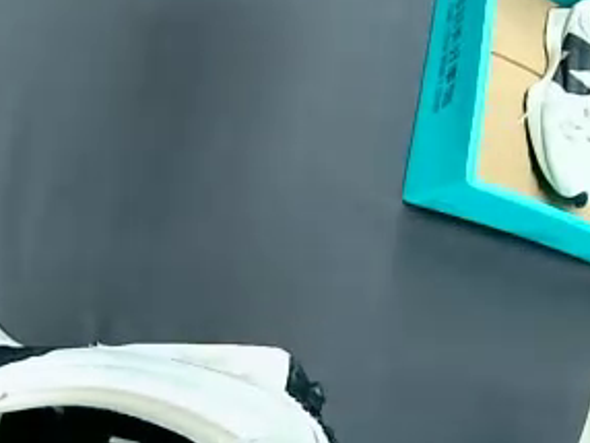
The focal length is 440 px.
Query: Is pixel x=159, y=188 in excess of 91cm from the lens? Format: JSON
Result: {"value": false}
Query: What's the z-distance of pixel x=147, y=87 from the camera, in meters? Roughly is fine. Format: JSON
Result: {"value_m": 0.42}
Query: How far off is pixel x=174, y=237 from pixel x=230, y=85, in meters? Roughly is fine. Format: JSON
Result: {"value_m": 0.16}
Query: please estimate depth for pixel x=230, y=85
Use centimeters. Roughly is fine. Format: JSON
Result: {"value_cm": 43}
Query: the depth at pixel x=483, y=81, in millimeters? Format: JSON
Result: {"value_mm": 308}
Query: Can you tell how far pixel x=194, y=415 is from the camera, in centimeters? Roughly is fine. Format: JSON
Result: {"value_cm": 8}
